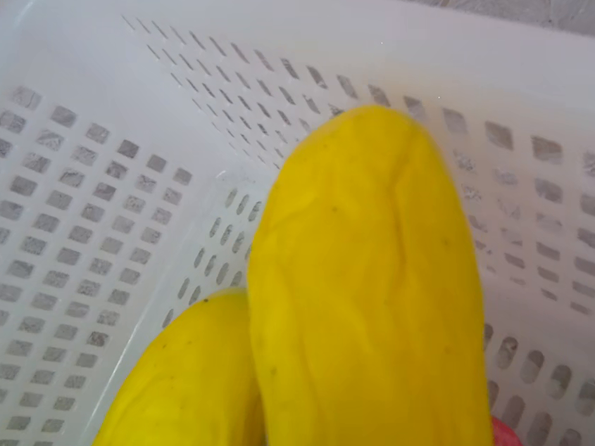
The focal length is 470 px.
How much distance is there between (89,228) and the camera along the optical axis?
234 millimetres

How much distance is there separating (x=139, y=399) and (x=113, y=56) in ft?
0.40

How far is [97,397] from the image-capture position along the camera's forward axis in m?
0.26

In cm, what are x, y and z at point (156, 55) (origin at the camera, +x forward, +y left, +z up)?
(18.0, 4.8, 5.7)

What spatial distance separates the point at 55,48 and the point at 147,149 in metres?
0.05

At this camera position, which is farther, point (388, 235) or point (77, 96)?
point (77, 96)

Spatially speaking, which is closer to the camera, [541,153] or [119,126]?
[541,153]

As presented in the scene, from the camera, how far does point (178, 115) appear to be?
0.746ft

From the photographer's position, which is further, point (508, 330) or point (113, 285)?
point (113, 285)

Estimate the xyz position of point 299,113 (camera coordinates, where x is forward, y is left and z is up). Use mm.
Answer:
(142, -2, 31)

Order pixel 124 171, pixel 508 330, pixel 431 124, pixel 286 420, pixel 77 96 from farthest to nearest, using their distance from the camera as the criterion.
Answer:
pixel 124 171 → pixel 77 96 → pixel 508 330 → pixel 431 124 → pixel 286 420

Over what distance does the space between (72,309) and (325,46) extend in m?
0.19

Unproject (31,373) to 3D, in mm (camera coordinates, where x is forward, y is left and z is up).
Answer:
(237, 112, -61)

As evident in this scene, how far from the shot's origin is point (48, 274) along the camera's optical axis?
0.776 feet

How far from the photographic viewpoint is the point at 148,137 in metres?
0.23

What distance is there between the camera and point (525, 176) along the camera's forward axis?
92 millimetres

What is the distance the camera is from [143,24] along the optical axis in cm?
16.4

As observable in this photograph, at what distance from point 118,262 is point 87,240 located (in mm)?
17

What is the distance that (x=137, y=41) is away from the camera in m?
0.18

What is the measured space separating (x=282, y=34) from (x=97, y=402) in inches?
8.30

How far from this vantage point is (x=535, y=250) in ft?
0.38

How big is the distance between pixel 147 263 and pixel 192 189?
0.132ft

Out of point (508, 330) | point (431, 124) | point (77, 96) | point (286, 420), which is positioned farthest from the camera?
point (77, 96)
